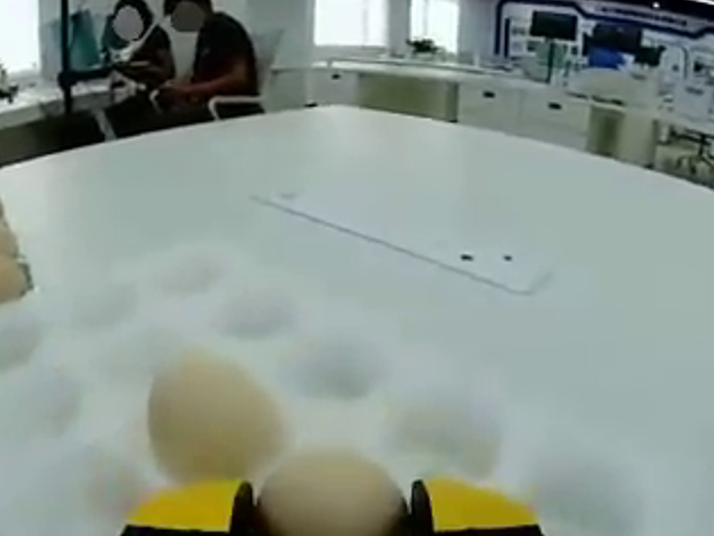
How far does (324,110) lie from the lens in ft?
3.542

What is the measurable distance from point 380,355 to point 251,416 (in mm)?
86

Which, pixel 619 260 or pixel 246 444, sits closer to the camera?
pixel 246 444

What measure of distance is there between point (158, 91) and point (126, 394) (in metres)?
2.282

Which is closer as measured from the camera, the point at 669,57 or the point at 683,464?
the point at 683,464

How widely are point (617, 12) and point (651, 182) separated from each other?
626.5cm

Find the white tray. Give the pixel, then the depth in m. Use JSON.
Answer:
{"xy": [51, 450], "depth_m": 0.132}

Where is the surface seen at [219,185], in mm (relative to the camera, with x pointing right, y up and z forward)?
(-151, 91, 508)

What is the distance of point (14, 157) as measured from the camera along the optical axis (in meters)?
1.809

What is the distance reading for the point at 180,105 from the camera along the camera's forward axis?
2.059 m

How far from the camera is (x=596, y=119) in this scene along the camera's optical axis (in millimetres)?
2244

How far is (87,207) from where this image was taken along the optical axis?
0.440 m

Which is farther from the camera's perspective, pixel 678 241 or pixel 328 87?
pixel 328 87

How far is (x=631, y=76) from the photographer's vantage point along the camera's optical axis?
7.675ft

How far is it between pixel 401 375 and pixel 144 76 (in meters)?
2.459

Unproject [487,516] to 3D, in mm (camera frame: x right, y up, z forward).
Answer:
(28, -52, 88)

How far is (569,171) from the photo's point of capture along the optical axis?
2.122ft

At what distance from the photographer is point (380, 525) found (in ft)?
0.321

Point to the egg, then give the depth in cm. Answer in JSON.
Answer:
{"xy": [326, 516], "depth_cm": 9.7}

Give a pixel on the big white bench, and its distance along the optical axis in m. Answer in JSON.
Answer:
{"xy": [687, 382], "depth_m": 0.219}
